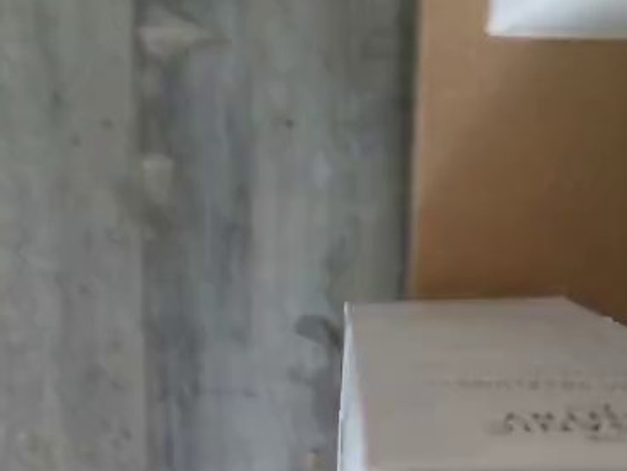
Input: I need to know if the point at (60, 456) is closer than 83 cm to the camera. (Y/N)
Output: Y.
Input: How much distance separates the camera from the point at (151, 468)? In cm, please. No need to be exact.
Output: I'd estimate 38 cm.
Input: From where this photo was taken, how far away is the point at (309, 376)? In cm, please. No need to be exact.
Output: I'd estimate 38 cm.
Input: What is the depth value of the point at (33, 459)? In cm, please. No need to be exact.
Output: 38 cm.
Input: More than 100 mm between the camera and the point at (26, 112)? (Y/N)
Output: Y.
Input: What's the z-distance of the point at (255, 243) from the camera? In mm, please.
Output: Depth: 374 mm.
